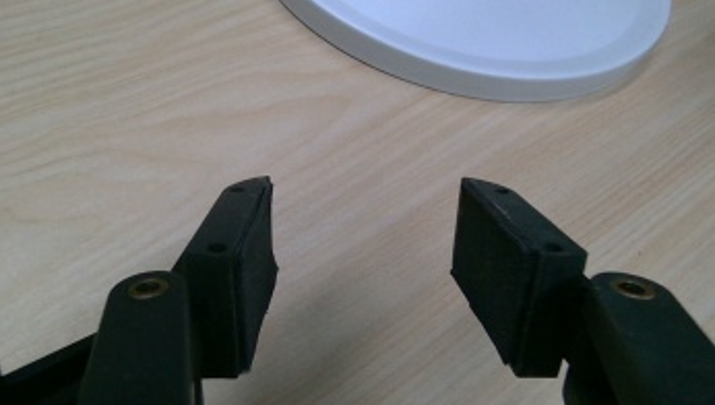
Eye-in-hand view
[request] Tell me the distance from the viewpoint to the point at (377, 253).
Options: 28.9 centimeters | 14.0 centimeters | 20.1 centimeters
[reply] 14.0 centimeters
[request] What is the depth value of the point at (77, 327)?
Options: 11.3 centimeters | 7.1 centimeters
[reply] 11.3 centimeters
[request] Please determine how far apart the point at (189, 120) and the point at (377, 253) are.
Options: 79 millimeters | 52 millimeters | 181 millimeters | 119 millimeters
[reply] 79 millimeters
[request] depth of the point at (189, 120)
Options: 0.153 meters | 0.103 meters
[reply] 0.153 meters
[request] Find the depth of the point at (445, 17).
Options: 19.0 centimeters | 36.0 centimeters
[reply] 19.0 centimeters
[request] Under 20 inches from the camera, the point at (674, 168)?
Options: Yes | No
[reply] Yes
